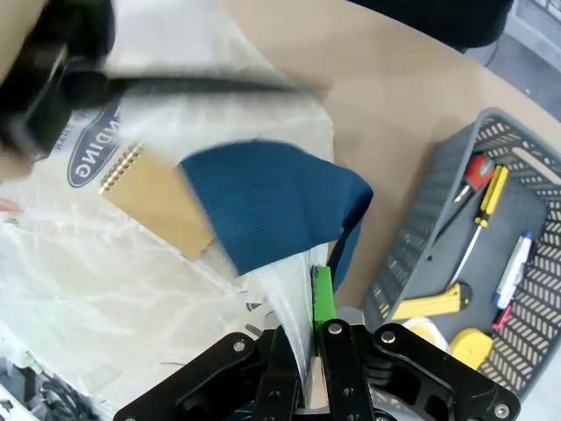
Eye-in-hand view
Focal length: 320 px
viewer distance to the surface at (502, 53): 41.2 in
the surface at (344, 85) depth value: 14.1 in
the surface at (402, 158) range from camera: 14.1 in
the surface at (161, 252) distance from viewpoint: 14.6 in
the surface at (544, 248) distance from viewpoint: 12.7 in
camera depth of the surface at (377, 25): 13.5 in
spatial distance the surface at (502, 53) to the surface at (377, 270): 53.9 in
